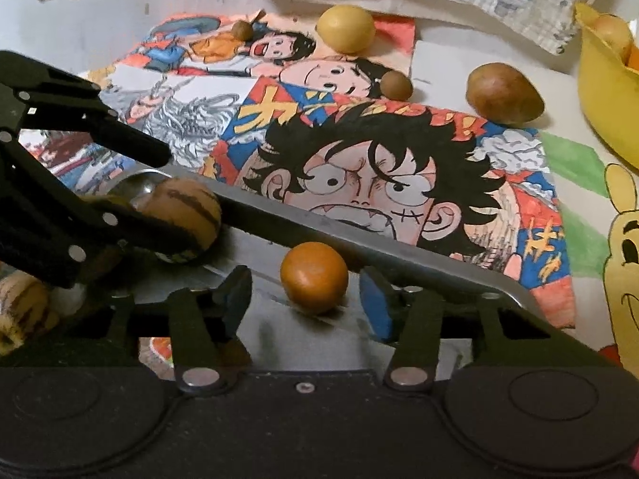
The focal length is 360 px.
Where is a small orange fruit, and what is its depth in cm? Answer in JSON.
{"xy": [314, 276], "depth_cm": 16.6}
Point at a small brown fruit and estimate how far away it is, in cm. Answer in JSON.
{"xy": [395, 85], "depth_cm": 29.5}
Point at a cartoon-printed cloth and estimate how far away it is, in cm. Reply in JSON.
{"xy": [396, 166], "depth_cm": 24.8}
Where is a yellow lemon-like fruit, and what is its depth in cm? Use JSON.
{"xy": [345, 29], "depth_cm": 34.2}
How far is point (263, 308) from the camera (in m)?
0.183
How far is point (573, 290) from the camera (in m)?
0.163
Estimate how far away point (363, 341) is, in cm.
16.6
